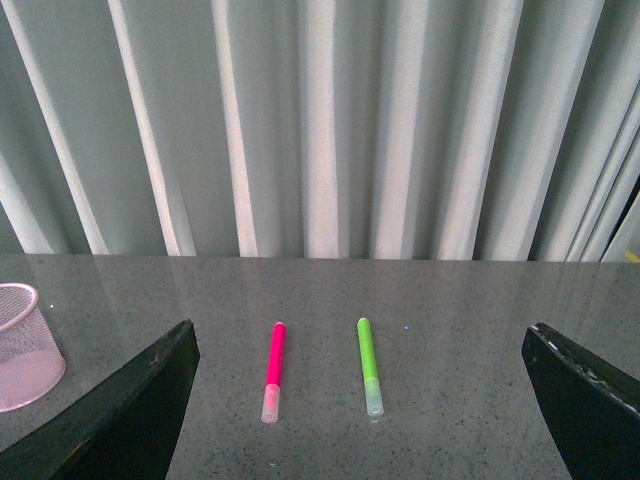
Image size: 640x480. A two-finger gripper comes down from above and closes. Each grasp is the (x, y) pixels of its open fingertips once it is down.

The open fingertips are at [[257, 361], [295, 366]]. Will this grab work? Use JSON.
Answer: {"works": true}

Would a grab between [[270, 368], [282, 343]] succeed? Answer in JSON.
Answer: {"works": false, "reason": "too_narrow"}

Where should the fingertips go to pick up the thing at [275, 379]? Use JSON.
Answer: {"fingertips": [[260, 367], [292, 367]]}

